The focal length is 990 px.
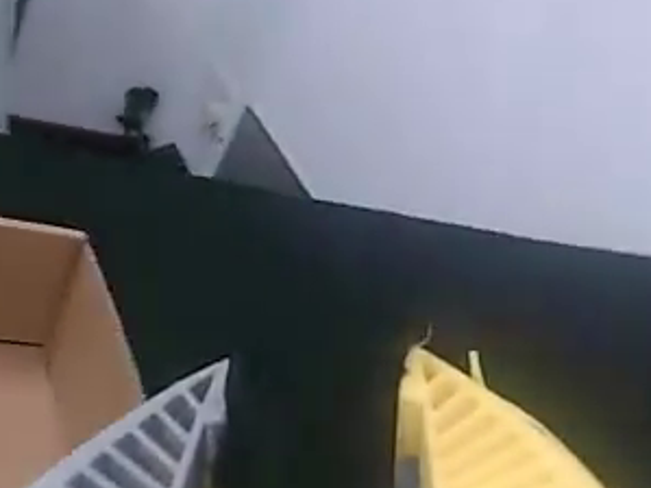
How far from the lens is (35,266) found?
343 mm

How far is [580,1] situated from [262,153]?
1.689 feet

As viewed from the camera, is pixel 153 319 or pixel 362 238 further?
pixel 362 238

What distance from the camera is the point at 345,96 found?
3.818 ft

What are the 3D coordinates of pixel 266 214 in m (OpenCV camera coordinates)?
(-0.035, -0.017, 0.581)

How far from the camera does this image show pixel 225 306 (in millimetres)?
481

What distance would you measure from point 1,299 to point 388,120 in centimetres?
79.5

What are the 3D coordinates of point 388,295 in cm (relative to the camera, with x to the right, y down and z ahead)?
(3.5, 2.9, 55.3)

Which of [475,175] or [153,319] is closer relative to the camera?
[153,319]

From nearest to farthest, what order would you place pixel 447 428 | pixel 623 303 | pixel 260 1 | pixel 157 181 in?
pixel 447 428
pixel 157 181
pixel 623 303
pixel 260 1

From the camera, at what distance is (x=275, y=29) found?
126.8cm

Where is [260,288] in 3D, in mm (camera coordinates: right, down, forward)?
(-33, 23, 507)

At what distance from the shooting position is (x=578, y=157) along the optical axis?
887 millimetres

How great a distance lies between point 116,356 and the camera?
0.32m

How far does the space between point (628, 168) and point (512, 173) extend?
0.13 meters

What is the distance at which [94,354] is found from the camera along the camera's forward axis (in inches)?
13.13

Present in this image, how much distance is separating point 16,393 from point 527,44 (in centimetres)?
69.0

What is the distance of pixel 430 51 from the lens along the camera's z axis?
3.415 ft

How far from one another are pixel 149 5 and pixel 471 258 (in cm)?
92.0

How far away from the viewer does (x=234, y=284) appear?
50.0 centimetres

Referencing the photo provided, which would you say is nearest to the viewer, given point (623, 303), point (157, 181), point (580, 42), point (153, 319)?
point (153, 319)

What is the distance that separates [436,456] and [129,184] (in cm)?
45.3

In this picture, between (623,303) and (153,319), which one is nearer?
(153,319)
